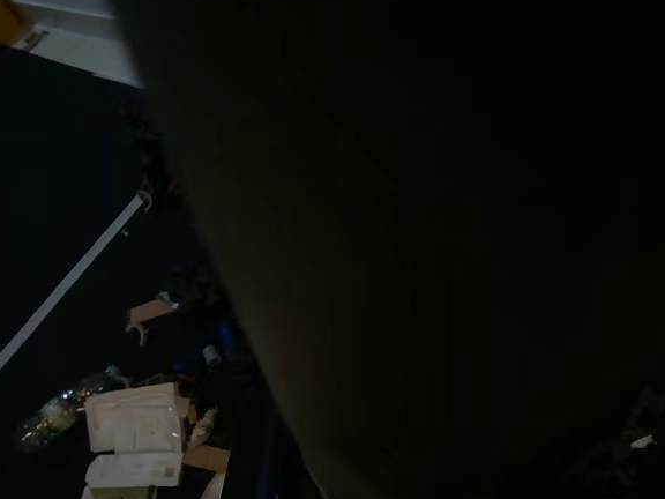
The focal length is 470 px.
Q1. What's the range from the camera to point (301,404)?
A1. Maybe 5.5cm.

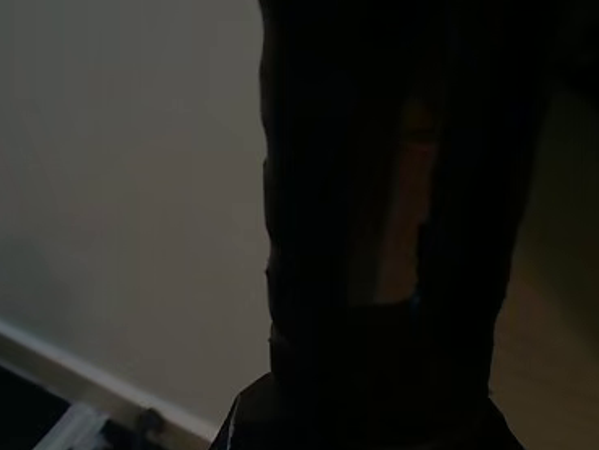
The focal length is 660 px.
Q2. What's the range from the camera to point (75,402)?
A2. Maybe 90.1cm.

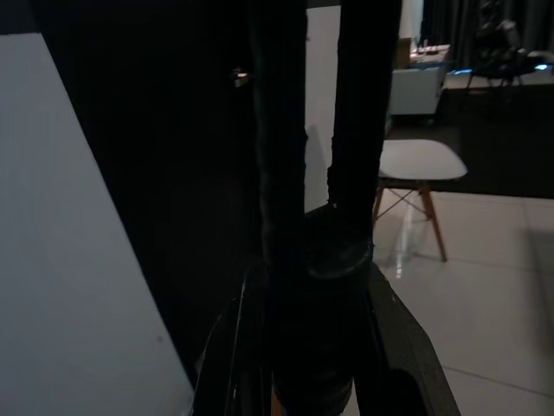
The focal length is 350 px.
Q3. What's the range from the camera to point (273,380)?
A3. Maybe 8.2cm.

